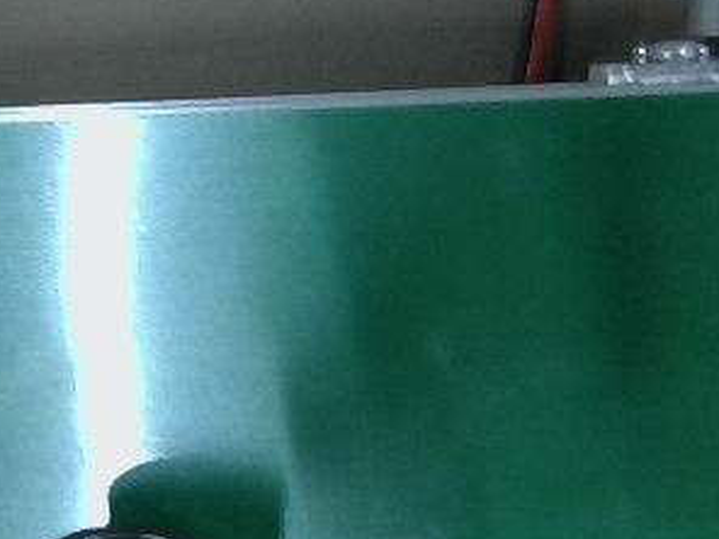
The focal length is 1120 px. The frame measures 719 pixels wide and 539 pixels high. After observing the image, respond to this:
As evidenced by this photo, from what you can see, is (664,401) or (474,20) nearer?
(664,401)

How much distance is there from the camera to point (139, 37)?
0.242 meters

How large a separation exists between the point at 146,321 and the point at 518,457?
63 mm

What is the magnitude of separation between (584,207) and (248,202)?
0.051m

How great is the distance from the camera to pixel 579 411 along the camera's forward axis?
172 mm

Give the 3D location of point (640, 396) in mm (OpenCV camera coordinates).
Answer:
(42, 19, 170)

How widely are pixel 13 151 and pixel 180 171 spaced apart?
0.029 metres

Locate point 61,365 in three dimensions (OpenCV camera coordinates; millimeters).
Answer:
(-50, 16, 187)

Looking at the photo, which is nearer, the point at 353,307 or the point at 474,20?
the point at 353,307

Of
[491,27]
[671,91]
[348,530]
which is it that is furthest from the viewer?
[491,27]

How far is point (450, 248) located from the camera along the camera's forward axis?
0.172 metres

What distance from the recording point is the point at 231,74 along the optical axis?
240 mm

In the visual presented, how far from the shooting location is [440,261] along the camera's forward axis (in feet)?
0.565

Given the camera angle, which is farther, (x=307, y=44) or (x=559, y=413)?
(x=307, y=44)

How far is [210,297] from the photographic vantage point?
0.180m

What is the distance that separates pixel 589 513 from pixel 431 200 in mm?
54

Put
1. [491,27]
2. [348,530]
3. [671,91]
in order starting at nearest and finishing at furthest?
[671,91] < [348,530] < [491,27]

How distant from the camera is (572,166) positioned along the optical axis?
16.6 centimetres

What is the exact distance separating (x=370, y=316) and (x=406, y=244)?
0.51 inches

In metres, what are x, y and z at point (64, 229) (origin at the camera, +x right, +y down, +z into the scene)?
(-0.049, -0.007, 0.183)

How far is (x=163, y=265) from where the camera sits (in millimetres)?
181

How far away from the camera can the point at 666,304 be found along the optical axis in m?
0.167

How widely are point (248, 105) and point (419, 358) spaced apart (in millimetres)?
47
